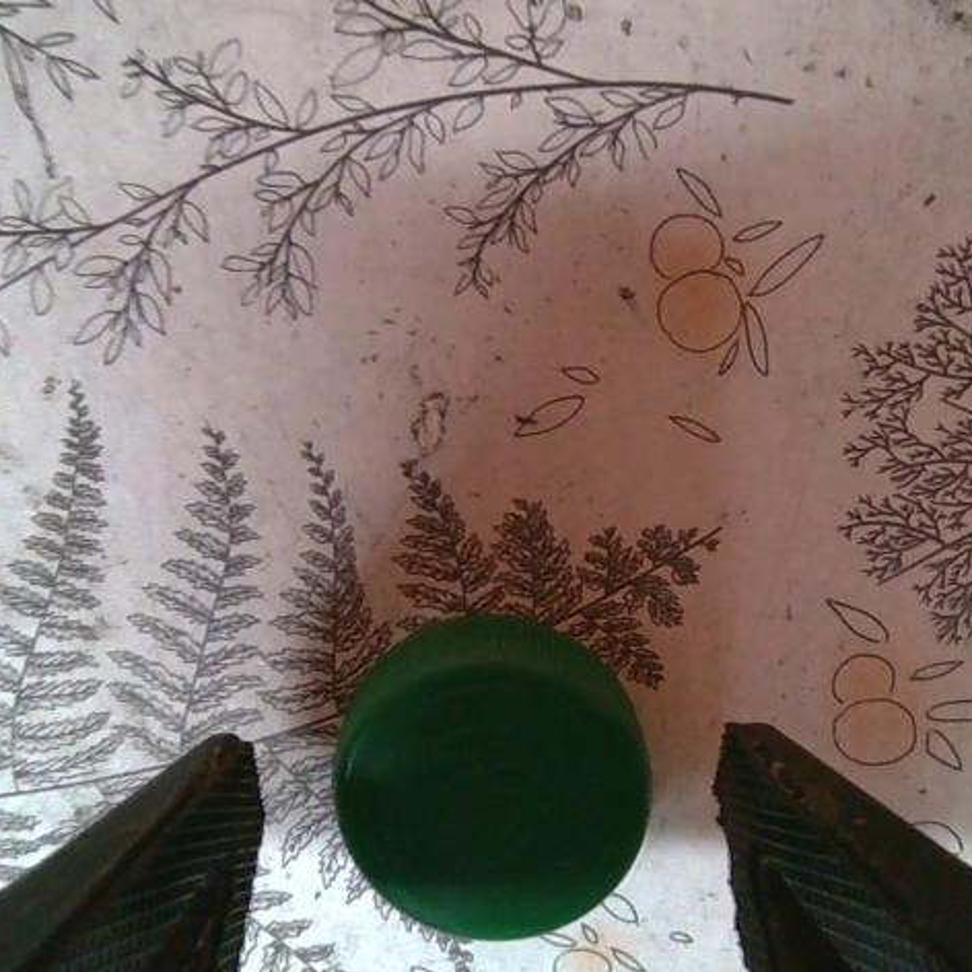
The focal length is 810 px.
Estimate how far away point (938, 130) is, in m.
0.09
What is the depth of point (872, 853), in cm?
6.2
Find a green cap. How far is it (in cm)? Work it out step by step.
Position in the image: (491, 777)
Edges: (459, 617), (523, 938)
Apparent size = sqrt((523 - 459)^2 + (938 - 617)^2) = 327 px
Actual size: about 3.9 cm
Distance from the camera = focal length * actual size / apparent size = 810 * 3.9 / 327 = 9.7 cm
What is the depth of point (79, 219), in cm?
9.7
